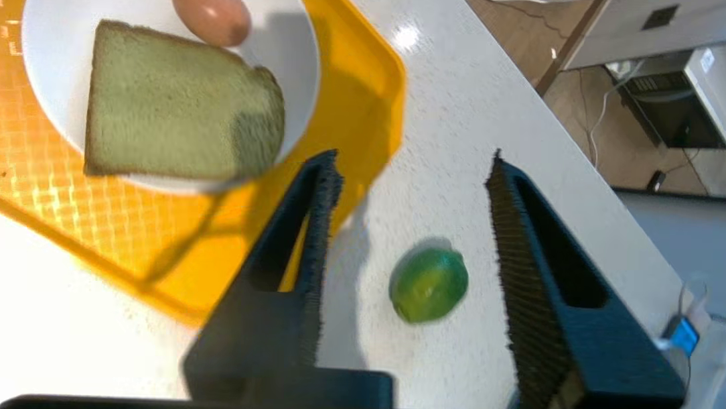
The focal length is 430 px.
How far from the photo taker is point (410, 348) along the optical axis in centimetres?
45.7

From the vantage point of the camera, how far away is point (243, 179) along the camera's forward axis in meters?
0.34

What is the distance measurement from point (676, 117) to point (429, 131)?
180.0cm

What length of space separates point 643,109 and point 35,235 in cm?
211.0

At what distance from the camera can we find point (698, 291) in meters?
0.69

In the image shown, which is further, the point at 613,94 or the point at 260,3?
the point at 613,94

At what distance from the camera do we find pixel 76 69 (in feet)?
0.94

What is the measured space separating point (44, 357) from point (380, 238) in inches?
11.14

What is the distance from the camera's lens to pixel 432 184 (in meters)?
0.44

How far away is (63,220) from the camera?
31.6 centimetres

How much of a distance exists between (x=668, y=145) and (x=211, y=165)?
215.0 cm

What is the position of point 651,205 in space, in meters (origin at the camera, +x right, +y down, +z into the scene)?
(0.689, 0.002, 1.011)

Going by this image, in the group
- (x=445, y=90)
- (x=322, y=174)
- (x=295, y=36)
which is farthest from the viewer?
(x=445, y=90)

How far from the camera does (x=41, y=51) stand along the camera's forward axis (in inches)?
10.88

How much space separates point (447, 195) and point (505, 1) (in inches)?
50.81

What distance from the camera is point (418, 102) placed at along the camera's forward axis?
0.42m

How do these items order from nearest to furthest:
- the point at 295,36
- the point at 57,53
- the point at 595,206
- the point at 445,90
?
the point at 57,53 → the point at 295,36 → the point at 445,90 → the point at 595,206

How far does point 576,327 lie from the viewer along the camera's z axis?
6.9 centimetres

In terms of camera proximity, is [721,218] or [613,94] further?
[613,94]

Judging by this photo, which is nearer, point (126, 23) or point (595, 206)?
point (126, 23)

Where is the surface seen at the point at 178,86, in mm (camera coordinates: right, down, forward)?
(-132, -85, 307)

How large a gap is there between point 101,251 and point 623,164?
201.0 centimetres

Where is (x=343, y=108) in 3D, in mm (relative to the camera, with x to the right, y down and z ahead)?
(-18, -88, 396)
